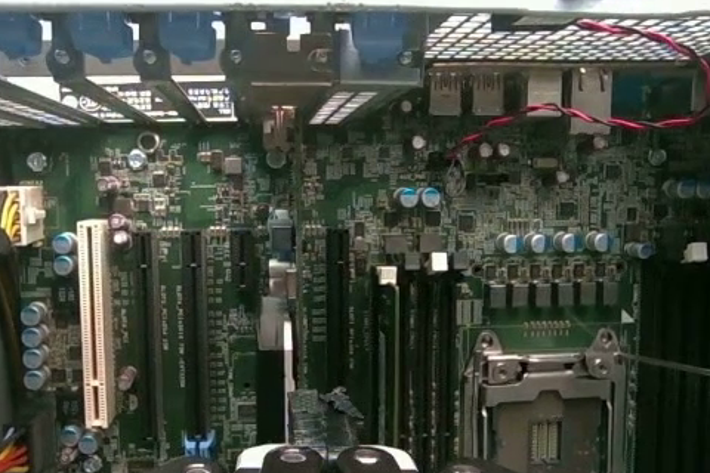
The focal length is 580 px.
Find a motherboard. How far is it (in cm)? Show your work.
Pixel: (376, 281)
Endpoints: (23, 274), (639, 294)
Size in the image = sqrt((639 - 23)^2 + (294 - 274)^2) = 616 px
Real size ≈ 27.4 cm
Depth = focal length * real size / size in the image = 580 * 27.4 / 616 = 25.8 cm
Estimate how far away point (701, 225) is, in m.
0.262
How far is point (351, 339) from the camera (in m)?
0.255
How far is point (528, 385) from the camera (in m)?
0.258
